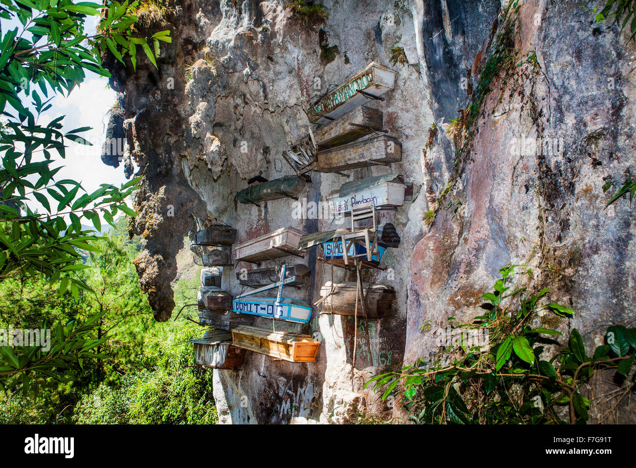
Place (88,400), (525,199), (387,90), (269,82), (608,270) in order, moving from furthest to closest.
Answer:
(88,400), (269,82), (387,90), (525,199), (608,270)

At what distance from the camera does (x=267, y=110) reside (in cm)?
980

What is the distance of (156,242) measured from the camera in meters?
11.1

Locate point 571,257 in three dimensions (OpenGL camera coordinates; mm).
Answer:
(2340, -214, -3717)

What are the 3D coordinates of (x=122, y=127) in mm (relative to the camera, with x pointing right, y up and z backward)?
(-6615, 3592, -13602)

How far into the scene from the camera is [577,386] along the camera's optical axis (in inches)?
118

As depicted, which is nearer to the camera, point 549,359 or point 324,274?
point 549,359

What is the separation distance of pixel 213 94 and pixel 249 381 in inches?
290

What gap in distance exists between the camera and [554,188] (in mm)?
4098

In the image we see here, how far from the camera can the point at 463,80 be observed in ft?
20.3

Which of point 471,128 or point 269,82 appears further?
point 269,82

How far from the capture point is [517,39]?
15.7 feet

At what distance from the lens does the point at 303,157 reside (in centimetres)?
892

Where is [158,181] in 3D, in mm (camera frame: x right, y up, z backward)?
(-4495, 1466, -11336)

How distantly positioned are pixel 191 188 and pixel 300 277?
5.07 meters

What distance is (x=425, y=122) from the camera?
24.5 feet

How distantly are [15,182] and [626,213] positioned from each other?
4.65 meters

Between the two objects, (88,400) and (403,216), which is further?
(88,400)

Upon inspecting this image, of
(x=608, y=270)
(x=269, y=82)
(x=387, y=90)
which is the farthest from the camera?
(x=269, y=82)

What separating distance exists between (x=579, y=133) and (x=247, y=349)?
833cm

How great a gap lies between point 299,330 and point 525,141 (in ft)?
19.4

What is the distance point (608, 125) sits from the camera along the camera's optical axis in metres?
3.65

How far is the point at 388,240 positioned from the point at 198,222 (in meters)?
9.63
